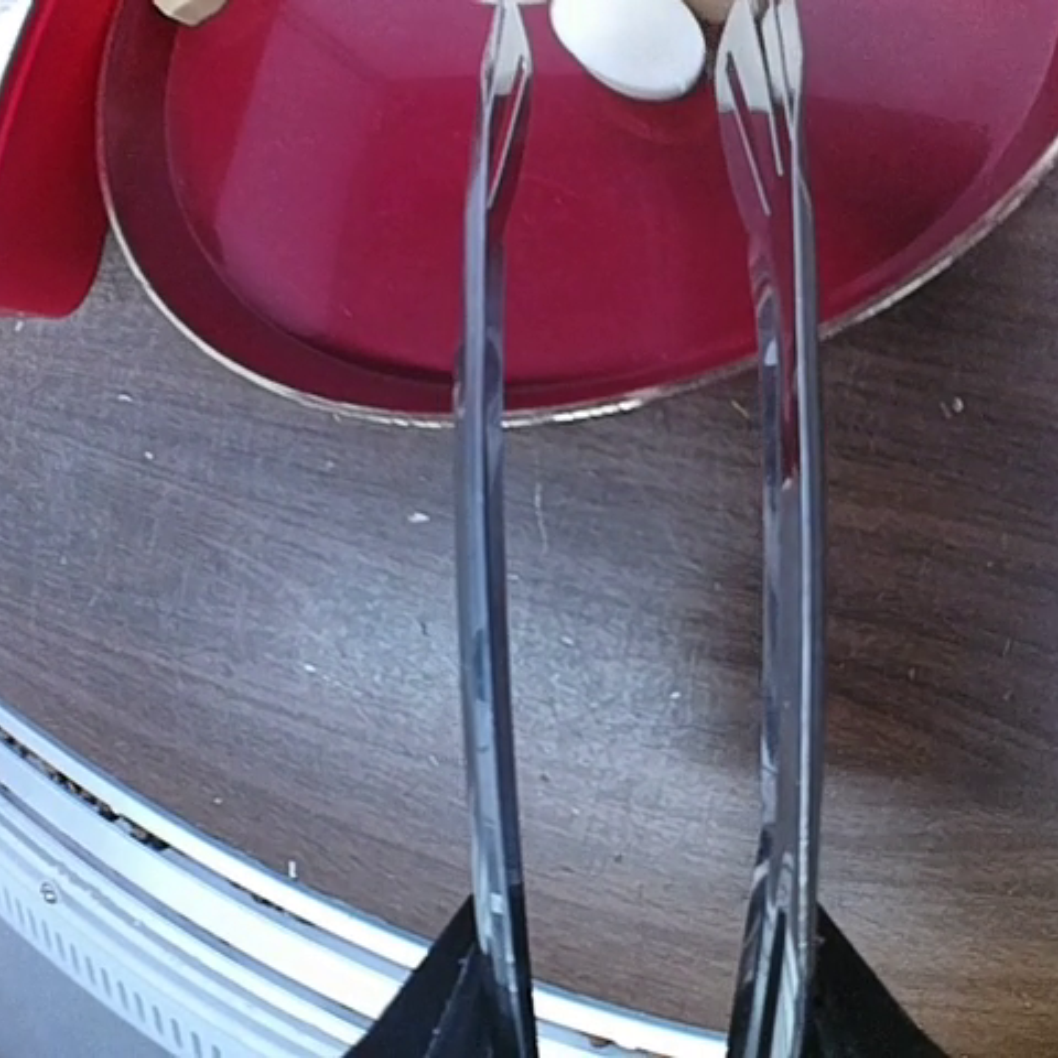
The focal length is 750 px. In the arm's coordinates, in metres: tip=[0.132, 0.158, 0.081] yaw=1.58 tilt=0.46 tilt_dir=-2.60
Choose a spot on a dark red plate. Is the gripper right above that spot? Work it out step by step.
Dark red plate: at (287, 142)
Where the gripper would land: (719, 753)
Error right in the image ≈ -0.117 m
Error up in the image ≈ 0.164 m
Image right, in the arm's axes = (cos(yaw), sin(yaw)) = (cos(1.58), sin(1.58)) = (-0.009, 1.000)
Image up, in the arm's axes = (-sin(yaw), cos(yaw)) = (-1.000, -0.009)
Move = error right · image right + error up · image up = -0.117 · (-0.009, 1.000) + 0.164 · (-1.000, -0.009) = (-0.163, -0.118) m
Goal = tip + move = (0.132, 0.158) + (-0.163, -0.118) = (-0.031, 0.040) m
Length of the move = √((-0.163)² + (-0.118)²) = 0.201 m
Lined up (within 0.02 m)? 0.201 ≥ 0.02, so no
